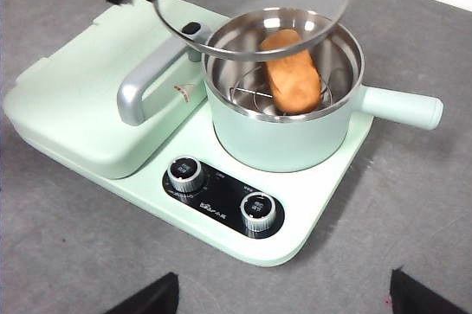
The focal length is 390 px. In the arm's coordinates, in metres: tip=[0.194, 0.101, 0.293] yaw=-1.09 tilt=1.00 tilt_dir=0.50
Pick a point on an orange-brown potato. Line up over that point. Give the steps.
Orange-brown potato: at (290, 72)
Going straight down, the gripper lands: below the picture
Error right in the picture ≈ 0.002 m
Error up in the picture ≈ 0.261 m
Picture right, in the arm's axes = (cos(yaw), sin(yaw)) = (cos(-1.09), sin(-1.09)) = (0.462, -0.887)
Picture up, in the arm's axes = (-sin(yaw), cos(yaw)) = (0.887, 0.462)
Move = error right × picture right + error up × picture up = 0.002 × (0.462, -0.887) + 0.261 × (0.887, 0.462) = (0.232, 0.119) m
Target = tip + move = (0.194, 0.101) + (0.232, 0.119) = (0.426, 0.220) m
Distance to move = √(0.232² + 0.119²) = 0.261 m
Lined up before the move (within 0.02 m)? 0.261 ≥ 0.02, so no
